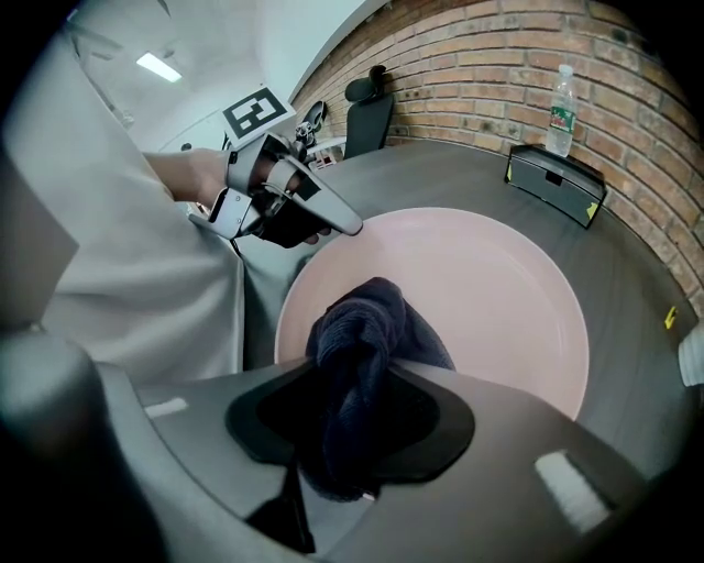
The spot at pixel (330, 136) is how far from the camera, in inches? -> The camera is 55.7 in from the spot at pixel (330, 136).
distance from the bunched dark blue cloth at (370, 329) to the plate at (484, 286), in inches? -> Roughly 5.1 in in a straight line.
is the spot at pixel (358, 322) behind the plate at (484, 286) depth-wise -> no
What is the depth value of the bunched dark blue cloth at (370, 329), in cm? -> Roughly 8.7 cm.
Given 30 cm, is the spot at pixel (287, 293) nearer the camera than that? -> yes
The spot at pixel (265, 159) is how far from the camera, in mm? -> Somewhere near 122 mm.
